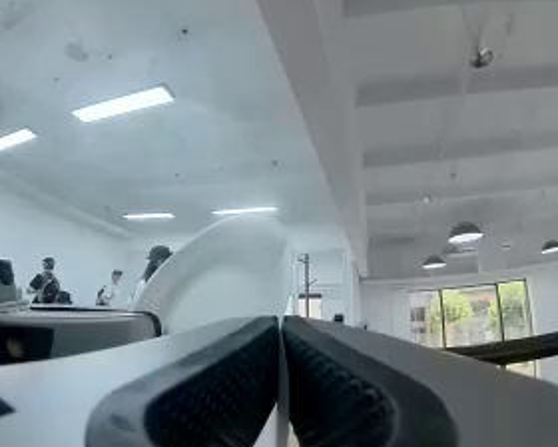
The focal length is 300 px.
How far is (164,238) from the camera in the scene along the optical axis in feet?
22.555

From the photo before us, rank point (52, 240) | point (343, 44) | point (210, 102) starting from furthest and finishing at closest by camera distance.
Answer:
point (52, 240) → point (210, 102) → point (343, 44)

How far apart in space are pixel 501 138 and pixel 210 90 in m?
4.408

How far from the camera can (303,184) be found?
5.669 metres

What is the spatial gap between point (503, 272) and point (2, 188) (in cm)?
1049.7

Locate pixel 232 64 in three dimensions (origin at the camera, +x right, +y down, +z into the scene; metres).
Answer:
(-0.533, -1.753, 3.051)

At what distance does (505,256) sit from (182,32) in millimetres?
7375

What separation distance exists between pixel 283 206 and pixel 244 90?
3016 millimetres

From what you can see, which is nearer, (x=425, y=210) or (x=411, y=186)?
(x=411, y=186)

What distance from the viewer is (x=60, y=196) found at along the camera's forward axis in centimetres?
595.8

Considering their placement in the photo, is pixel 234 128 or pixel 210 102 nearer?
pixel 210 102

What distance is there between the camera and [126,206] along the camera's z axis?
6.693 metres

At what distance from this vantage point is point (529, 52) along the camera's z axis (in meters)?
2.503

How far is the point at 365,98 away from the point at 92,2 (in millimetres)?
3227

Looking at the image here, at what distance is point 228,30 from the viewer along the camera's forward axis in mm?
2620

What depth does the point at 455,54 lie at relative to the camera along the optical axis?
2719 millimetres

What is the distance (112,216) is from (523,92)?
823.5cm

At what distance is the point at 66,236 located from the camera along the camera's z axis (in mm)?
5986

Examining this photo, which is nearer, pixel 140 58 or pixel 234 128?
pixel 140 58

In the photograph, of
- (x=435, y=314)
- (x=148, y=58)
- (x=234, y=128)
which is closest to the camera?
(x=148, y=58)

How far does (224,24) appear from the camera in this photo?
2.557 m

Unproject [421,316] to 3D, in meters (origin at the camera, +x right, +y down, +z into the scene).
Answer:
(3.246, 2.204, 6.598)

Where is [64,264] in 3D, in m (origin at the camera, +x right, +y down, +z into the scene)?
(-4.642, 1.020, 5.881)
